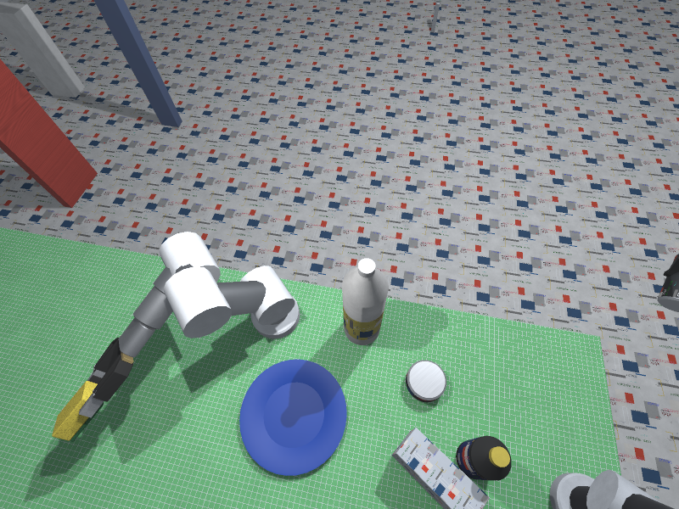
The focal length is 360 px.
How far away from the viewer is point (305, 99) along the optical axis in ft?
8.904

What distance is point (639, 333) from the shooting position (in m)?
1.744

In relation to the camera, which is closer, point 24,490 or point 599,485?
point 599,485

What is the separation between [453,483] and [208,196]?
205.5cm

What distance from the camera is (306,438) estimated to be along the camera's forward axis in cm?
76.2

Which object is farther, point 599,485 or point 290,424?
point 290,424

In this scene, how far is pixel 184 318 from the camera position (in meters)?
0.610

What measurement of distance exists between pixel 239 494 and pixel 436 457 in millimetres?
392

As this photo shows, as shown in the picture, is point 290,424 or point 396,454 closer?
point 396,454

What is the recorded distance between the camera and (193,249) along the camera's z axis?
2.340 feet

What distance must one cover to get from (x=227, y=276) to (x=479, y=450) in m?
0.697

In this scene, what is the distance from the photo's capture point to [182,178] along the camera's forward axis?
2339mm

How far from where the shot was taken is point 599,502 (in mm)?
567

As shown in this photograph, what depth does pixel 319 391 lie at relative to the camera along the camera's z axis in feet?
2.650

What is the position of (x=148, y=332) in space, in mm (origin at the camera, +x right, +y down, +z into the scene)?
(-361, 147, 688)

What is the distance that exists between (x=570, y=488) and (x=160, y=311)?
0.844 m

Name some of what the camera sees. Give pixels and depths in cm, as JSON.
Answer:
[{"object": "can", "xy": [425, 381], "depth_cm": 78.5}, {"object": "box", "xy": [438, 473], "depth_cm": 65.1}, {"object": "bottle", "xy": [484, 458], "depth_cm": 62.6}]

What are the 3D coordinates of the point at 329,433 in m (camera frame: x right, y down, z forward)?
(-0.020, 0.375, 0.759)
